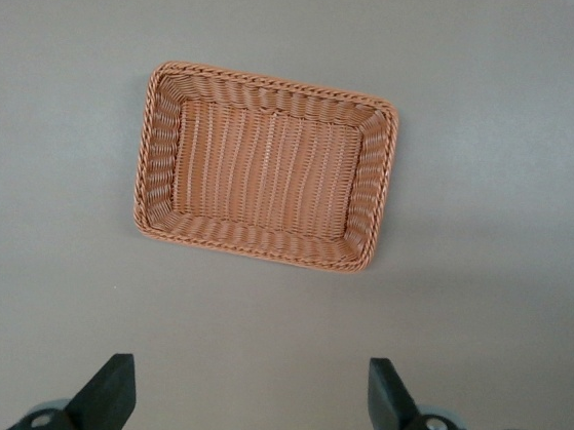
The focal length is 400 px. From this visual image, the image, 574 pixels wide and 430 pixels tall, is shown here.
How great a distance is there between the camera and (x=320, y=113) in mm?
582

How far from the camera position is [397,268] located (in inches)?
24.68

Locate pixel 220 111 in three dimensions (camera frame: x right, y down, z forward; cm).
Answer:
(-10.0, -15.5, 59.8)

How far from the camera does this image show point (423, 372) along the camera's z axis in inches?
25.35

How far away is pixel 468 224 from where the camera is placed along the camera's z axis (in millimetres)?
621

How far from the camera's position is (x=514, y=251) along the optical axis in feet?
2.05

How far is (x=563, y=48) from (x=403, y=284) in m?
0.42

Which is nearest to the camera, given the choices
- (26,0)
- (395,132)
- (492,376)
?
(395,132)

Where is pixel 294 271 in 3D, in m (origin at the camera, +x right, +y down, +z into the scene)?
(0.011, 0.089, 0.626)

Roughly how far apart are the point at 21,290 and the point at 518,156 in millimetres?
811

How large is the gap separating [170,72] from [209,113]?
83 millimetres

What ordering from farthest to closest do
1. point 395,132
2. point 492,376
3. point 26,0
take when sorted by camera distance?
point 492,376
point 26,0
point 395,132

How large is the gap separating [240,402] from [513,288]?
0.48 metres

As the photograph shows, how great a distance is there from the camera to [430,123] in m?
0.61

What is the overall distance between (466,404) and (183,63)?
68.7 centimetres

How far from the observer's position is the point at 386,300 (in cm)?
63.2

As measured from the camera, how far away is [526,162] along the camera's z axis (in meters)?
0.61

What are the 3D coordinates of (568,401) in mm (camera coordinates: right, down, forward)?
(463, 308, 650)

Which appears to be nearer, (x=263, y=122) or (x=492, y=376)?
(x=263, y=122)

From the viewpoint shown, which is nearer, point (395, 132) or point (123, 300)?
point (395, 132)

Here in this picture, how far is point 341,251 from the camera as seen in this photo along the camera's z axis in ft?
1.94

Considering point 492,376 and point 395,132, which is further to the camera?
point 492,376

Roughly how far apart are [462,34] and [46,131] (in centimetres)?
64.1
